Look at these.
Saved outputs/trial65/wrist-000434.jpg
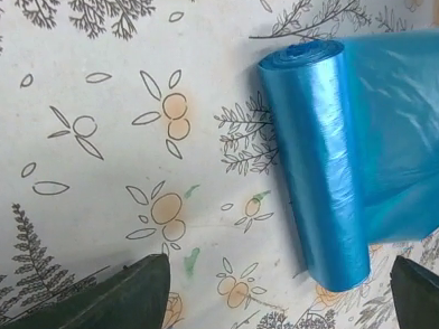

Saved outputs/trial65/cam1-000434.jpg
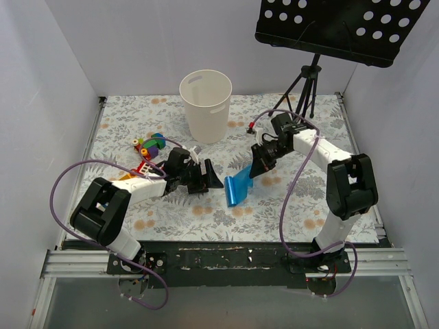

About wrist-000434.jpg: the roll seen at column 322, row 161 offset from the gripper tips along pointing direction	0.05 metres
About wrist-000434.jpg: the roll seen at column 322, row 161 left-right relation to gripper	right
